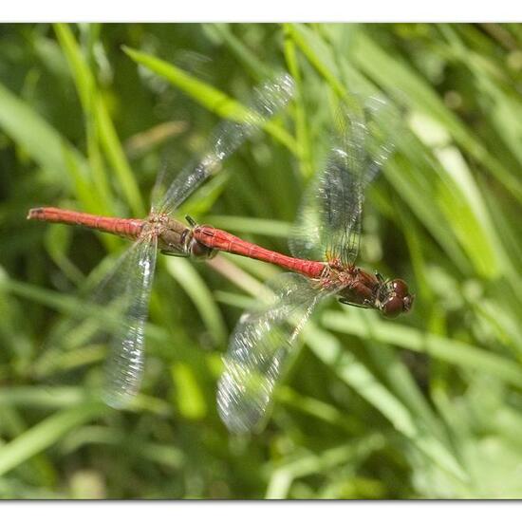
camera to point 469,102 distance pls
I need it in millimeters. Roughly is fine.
268 millimeters.
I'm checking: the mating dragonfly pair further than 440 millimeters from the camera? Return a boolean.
False
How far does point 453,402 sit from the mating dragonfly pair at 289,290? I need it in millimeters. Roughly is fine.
62 millimeters.
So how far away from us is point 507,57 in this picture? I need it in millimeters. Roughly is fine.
262 millimeters.
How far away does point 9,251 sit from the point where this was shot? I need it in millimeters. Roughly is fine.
273 millimeters.
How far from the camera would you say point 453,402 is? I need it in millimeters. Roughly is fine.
260 millimeters.
